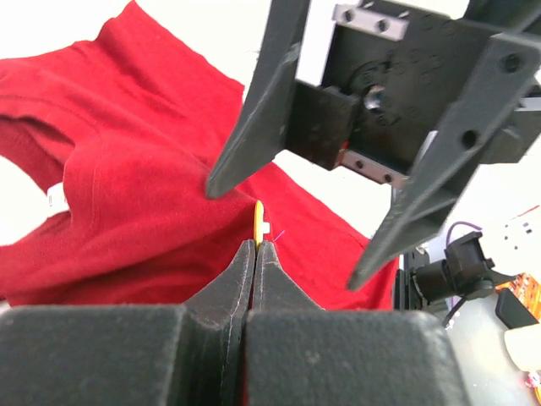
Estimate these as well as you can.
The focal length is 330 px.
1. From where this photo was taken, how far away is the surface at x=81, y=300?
The depth is 21.6cm.
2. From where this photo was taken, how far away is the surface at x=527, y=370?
The depth is 70.3cm.
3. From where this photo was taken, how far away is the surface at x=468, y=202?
The depth is 85.9cm.
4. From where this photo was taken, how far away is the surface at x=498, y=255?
The depth is 47.0cm.
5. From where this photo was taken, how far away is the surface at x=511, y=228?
The depth is 46.3cm.
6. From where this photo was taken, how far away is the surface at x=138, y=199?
The depth is 22.2cm.
